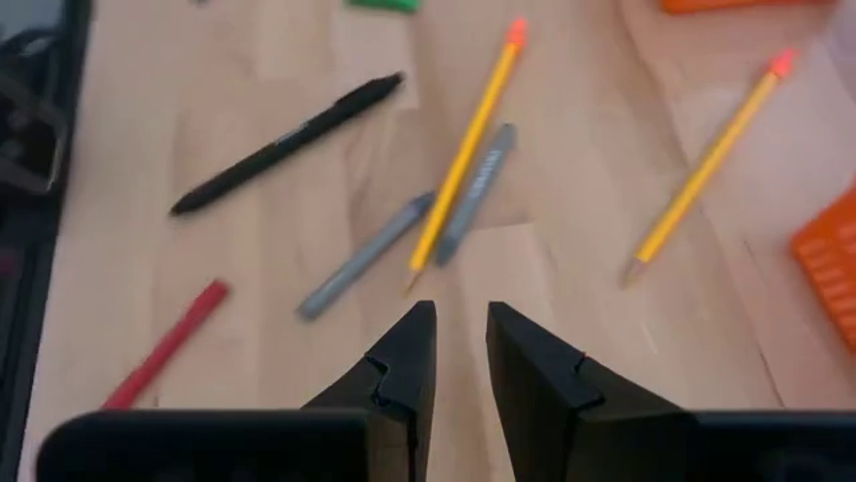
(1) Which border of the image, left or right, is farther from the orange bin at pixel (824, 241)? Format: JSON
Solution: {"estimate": "left"}
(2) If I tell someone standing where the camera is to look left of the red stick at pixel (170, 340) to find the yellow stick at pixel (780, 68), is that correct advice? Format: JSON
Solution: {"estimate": "no"}
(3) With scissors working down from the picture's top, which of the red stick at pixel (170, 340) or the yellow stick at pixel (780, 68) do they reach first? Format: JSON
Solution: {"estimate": "the yellow stick"}
